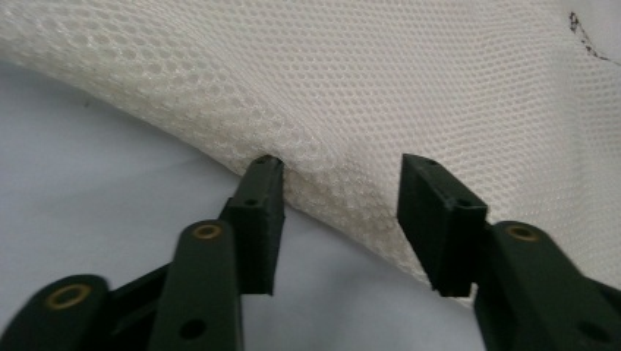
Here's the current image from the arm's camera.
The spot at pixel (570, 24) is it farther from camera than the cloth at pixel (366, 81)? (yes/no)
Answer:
yes
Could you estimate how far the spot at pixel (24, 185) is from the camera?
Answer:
9 centimetres
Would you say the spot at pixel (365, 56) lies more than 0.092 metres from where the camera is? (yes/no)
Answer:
yes
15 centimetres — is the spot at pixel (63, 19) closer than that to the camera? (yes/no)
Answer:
yes
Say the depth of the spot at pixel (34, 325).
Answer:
5 centimetres
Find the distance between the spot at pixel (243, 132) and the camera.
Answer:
10 centimetres
